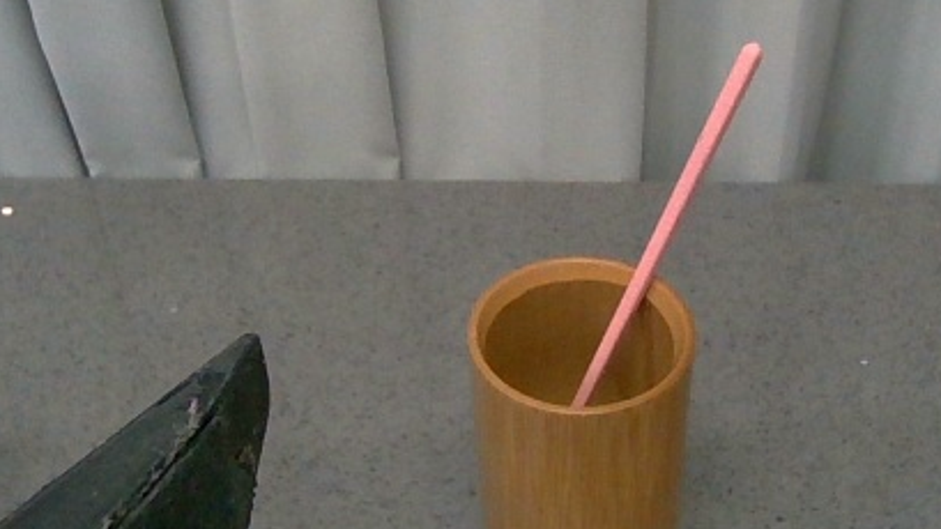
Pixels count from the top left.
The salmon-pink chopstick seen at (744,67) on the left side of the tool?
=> nope
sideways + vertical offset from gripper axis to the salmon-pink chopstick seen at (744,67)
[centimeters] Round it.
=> It's 6 cm to the right and 6 cm down.
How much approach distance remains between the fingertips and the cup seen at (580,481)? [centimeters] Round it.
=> That'd be 14 cm.
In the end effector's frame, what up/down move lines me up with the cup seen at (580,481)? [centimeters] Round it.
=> The TCP, moving up or down in gripper coordinates to center on the cup seen at (580,481), needs to go 18 cm down.
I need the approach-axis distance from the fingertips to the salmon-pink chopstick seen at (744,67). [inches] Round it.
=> About 9 in along the axis.
